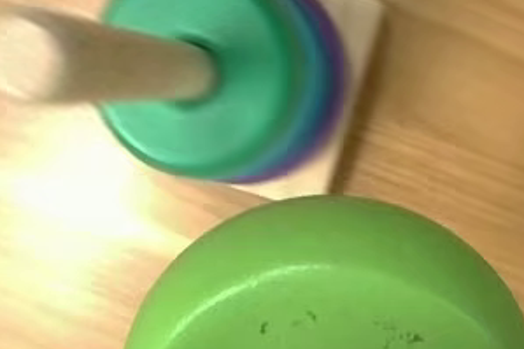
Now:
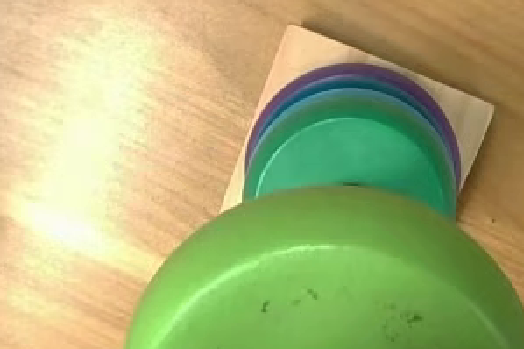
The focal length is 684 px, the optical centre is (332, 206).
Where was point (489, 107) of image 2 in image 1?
[376, 3]
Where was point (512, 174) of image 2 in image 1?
[415, 77]
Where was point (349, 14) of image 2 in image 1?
out of view
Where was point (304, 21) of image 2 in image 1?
out of view
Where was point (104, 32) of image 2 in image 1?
out of view
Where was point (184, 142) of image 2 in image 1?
hidden
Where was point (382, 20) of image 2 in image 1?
out of view
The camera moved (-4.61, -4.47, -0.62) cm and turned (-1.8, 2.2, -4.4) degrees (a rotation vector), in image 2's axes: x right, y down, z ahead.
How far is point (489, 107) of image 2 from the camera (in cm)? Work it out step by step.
Same point in image 1: (376, 3)
Lens distortion: small
Corrected for the turn = (376, 3) rotated by (1.8, -2.2, 4.4) degrees = (366, -17)
Shift in y = -17 - 107 = -124 px
Pixels from centre = -17 - 206 = -223 px
Depth = (focal length × move down - pixels from centre × move ahead) / shift = (684 × (-4.47) - (-223) × (-0.62)) / (-124) = (-3057.48 - 138.26) / (-124) = -3195.74 / (-124) = 25.8 cm
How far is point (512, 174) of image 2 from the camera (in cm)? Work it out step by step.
Same point in image 1: (415, 77)
Lens distortion: small
Corrected for the turn = (415, 77) rotated by (1.8, -2.2, 4.4) degrees = (399, 61)
Shift in x = 399 - 512 = -113 px
Pixels from centre = 399 - 332 = 67 px
Depth = (focal length × move right - pixels from centre × move ahead) / shift = (684 × (-4.61) - 67 × (-0.62)) / (-113) = (-3153.24 - (-41.54)) / (-113) = -3111.7 / (-113) = 27.5 cm
